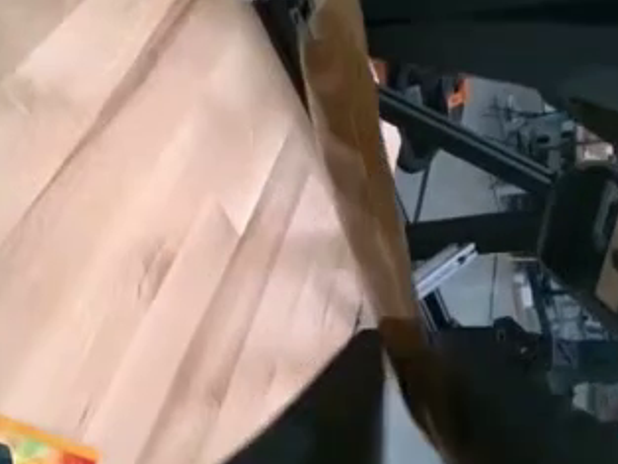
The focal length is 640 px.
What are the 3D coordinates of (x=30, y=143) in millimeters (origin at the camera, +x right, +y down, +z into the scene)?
(-131, -42, 312)

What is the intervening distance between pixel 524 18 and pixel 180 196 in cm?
33.0

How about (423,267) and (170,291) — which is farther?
(423,267)

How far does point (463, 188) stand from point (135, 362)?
4.042 m

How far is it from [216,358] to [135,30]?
209 mm

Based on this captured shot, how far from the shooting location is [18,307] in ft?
0.973

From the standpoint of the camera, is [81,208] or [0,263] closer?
[0,263]

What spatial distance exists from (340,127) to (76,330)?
268 mm

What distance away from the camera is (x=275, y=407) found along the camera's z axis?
1.577ft

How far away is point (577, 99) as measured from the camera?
4.31 inches

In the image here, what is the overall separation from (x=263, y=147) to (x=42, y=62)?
0.206 m

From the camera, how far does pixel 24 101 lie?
1.026 ft

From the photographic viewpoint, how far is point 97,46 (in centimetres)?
35.9

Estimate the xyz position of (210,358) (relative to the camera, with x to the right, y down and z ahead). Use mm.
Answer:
(-63, 82, 416)

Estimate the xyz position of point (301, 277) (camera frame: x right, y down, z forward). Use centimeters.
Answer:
(-0.6, 3.8, 53.7)

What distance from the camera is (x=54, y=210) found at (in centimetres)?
32.1

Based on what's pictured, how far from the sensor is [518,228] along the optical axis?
24.44 inches

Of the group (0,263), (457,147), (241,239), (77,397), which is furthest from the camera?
(457,147)

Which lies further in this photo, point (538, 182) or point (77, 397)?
point (538, 182)

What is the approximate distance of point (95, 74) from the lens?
35.5 centimetres

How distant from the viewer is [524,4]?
9.7cm

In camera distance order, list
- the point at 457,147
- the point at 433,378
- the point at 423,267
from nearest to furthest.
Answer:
the point at 433,378
the point at 457,147
the point at 423,267

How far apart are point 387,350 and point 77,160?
280 mm
